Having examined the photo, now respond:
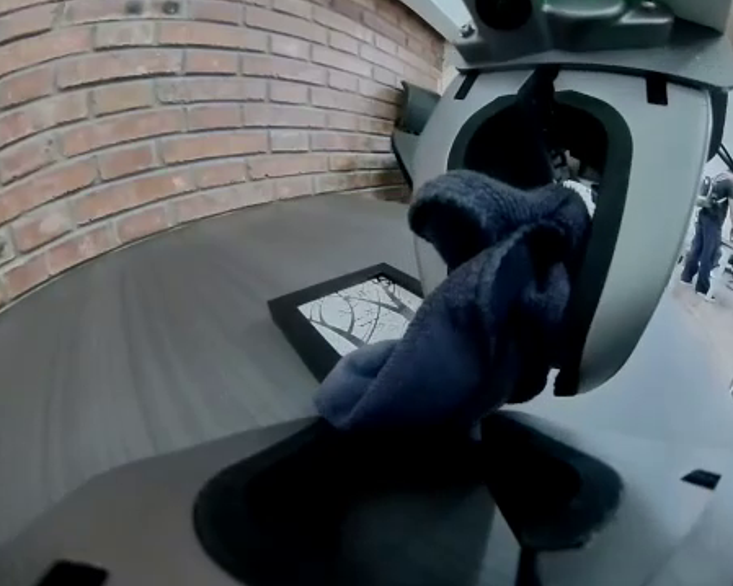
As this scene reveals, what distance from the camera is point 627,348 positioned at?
52mm

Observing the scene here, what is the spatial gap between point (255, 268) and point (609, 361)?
0.973 feet

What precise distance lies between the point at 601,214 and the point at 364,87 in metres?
0.846

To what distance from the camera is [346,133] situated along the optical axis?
26.19 inches

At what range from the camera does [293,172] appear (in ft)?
1.952

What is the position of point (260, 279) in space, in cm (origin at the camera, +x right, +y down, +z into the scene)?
(-10.7, -1.3, 24.5)

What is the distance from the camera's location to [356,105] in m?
0.649

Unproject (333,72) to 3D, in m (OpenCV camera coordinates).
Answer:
(-0.110, -0.597, 0.547)

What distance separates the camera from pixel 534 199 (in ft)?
0.214

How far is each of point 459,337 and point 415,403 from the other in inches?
0.91

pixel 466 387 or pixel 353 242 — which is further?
pixel 353 242

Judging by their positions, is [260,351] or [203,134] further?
[203,134]

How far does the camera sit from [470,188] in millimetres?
65

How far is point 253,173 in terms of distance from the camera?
1.718 feet

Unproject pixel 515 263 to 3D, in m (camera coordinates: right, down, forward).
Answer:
(0.044, -0.009, 0.064)

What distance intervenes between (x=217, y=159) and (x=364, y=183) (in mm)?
469

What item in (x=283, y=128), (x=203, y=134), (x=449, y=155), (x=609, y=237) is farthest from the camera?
(x=283, y=128)

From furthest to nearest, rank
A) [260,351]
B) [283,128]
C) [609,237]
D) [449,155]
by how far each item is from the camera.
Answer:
[283,128] > [260,351] > [449,155] > [609,237]

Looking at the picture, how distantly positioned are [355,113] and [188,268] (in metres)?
0.661

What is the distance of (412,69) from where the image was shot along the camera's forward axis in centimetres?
73.7

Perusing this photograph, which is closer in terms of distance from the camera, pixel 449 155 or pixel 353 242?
pixel 449 155

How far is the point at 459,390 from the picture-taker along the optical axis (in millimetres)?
71

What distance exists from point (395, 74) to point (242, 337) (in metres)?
0.969
